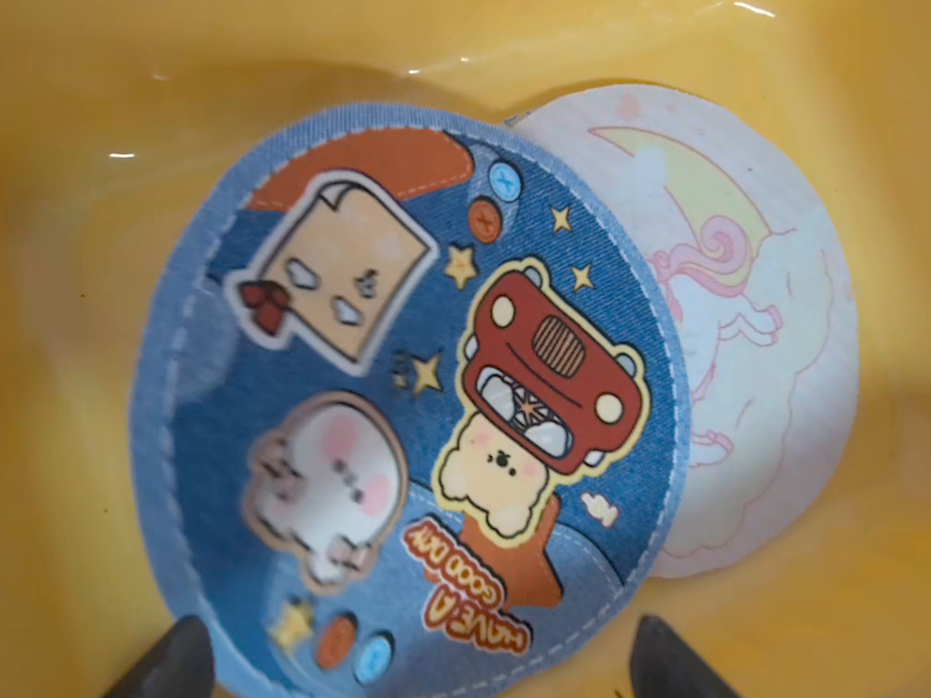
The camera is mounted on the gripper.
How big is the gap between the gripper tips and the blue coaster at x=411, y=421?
64 mm.
